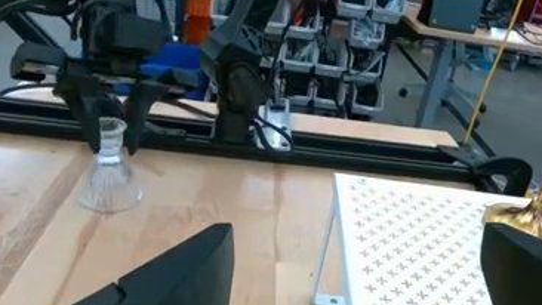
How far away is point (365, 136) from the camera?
0.779 metres

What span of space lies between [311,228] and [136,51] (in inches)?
10.70

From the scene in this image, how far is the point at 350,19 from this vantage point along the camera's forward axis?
220.3 cm

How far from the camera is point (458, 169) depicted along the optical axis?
701 millimetres

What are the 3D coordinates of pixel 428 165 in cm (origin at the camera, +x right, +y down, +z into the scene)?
(23.8, 1.9, 70.0)

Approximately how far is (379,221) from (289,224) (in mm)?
225

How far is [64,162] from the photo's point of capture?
622 millimetres

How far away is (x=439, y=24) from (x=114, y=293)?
228.7 cm

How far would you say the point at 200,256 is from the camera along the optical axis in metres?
0.086

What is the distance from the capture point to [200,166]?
65.0 cm

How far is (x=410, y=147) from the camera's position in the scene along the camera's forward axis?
2.445 ft

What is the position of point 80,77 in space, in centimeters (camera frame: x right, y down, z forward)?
(-18.4, -7.3, 48.0)

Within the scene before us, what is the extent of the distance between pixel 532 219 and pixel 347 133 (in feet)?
1.494

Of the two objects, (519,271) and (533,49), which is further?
(533,49)

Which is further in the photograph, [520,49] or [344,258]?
[520,49]

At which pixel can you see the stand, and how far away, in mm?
[455, 290], 285 mm

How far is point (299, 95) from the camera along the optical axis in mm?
2379

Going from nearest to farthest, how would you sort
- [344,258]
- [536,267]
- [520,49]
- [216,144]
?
1. [536,267]
2. [344,258]
3. [216,144]
4. [520,49]
